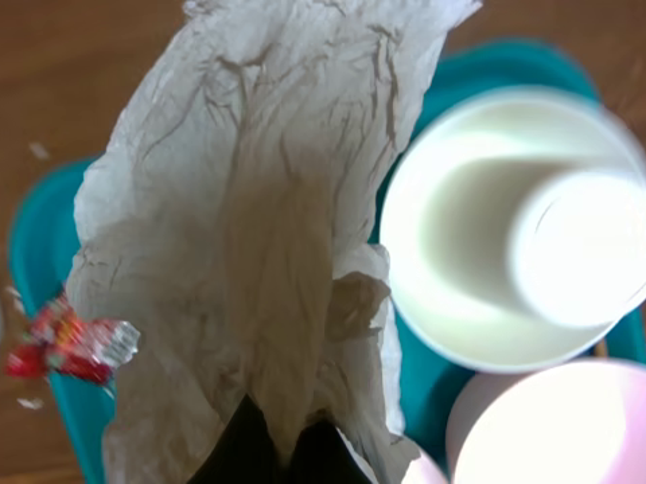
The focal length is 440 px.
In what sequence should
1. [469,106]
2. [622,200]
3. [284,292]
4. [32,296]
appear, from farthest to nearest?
[32,296]
[469,106]
[622,200]
[284,292]

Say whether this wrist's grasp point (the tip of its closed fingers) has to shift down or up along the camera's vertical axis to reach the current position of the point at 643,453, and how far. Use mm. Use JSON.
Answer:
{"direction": "down", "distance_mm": 76}

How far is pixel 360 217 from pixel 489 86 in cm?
16.8

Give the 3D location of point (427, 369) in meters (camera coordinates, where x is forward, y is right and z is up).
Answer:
(0.246, 0.057, -0.070)

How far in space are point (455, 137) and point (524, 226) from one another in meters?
0.054

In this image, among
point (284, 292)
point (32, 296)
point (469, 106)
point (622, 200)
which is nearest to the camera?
point (284, 292)

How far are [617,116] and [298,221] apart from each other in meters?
0.225

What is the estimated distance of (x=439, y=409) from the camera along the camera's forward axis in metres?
0.249

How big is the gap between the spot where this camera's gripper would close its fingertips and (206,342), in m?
0.025

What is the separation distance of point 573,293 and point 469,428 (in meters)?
0.085

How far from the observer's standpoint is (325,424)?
0.071 meters

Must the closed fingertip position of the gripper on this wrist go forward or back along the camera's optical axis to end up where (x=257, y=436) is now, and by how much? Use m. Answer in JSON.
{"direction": "back", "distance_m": 0.029}

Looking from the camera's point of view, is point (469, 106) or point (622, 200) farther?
point (469, 106)

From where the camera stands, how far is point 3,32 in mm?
209

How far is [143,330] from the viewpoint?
11.5 cm

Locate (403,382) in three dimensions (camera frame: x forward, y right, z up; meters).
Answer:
(0.245, 0.044, -0.078)

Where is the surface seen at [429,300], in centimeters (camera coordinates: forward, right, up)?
(18.8, 4.4, -2.5)

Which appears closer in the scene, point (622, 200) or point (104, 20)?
point (622, 200)

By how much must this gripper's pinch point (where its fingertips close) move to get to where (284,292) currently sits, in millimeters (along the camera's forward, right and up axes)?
(1, 1, 23)

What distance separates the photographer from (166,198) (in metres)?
0.107

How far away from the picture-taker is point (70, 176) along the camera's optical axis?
0.206 metres

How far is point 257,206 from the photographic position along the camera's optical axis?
98 mm

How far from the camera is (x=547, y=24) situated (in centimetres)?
23.4

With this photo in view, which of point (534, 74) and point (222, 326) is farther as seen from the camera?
point (534, 74)

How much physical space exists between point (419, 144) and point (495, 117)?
36 millimetres

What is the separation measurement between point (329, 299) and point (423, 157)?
108 mm

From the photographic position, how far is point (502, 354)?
0.195 metres
